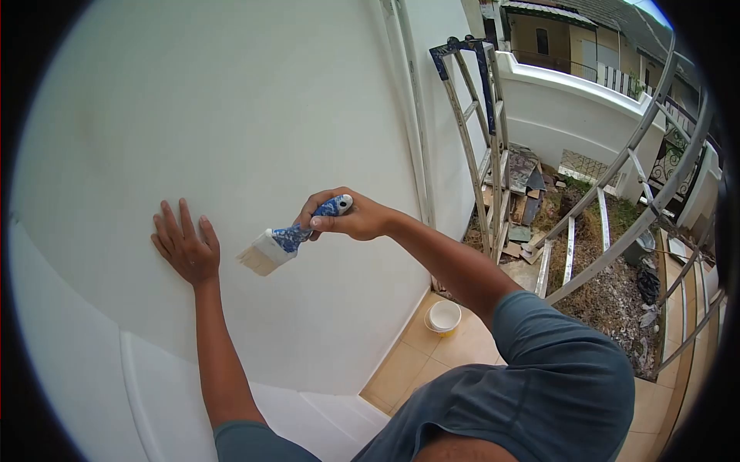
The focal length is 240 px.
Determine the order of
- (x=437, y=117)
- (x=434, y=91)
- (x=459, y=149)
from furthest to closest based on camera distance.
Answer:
(x=459, y=149), (x=437, y=117), (x=434, y=91)

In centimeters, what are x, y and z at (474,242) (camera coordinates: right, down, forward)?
(87.5, 5.9, 188.1)

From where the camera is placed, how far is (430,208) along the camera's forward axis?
3.421ft

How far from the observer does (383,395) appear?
1.238 metres

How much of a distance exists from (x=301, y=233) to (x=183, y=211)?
21.1cm

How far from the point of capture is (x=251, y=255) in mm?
338

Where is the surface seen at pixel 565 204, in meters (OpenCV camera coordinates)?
(1.620, -0.265, 1.474)

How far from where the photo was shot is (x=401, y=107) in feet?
2.214

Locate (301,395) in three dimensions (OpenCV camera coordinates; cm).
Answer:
(-25.9, 59.6, 70.9)

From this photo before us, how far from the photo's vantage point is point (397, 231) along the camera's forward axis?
1.081 feet

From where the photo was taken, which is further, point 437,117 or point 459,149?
point 459,149

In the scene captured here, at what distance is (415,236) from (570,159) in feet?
14.927

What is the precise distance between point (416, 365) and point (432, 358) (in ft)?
0.374

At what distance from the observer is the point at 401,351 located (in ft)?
4.455

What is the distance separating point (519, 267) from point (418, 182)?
1278 mm

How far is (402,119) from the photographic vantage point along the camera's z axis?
2.342ft

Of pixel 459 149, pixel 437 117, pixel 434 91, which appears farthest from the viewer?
pixel 459 149

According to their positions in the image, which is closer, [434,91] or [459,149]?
[434,91]

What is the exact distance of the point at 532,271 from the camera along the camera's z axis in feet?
4.954

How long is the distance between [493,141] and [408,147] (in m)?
0.367

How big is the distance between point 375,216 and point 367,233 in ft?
0.085

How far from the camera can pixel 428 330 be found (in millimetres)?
1376
